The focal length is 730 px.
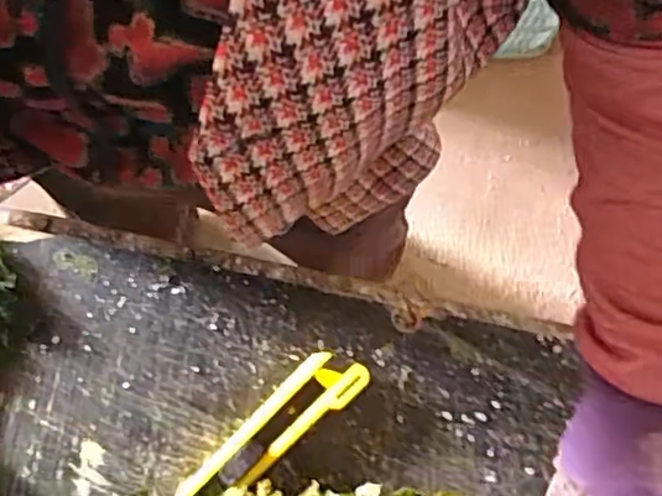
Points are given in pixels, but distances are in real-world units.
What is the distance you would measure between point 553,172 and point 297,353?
0.90 metres

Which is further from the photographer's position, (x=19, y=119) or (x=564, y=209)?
(x=564, y=209)

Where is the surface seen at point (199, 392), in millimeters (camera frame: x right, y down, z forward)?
(-93, 98, 503)

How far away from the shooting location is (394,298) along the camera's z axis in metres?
0.55

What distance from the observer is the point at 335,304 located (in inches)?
21.10

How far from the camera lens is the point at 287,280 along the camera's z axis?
0.54 m

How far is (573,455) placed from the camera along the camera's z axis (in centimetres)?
46.5

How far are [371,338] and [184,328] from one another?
0.13 metres

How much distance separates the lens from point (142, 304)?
0.51 metres

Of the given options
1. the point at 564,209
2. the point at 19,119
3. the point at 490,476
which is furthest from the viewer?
the point at 564,209

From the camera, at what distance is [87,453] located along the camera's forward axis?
0.48 meters

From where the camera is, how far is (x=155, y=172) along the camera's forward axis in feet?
1.13

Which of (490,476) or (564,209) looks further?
(564,209)

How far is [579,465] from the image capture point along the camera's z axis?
0.46 meters

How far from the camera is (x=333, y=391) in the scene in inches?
19.67

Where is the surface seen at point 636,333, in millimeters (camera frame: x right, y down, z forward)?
(150, 41, 403)

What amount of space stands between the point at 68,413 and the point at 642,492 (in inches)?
13.68

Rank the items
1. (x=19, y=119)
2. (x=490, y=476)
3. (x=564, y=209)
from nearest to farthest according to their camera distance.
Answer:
(x=19, y=119) < (x=490, y=476) < (x=564, y=209)

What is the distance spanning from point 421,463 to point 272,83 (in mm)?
355

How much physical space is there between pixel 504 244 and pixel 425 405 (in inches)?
31.53

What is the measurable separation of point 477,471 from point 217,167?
1.123ft

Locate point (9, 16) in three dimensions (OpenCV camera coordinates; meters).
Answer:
(-0.114, -0.082, 0.238)
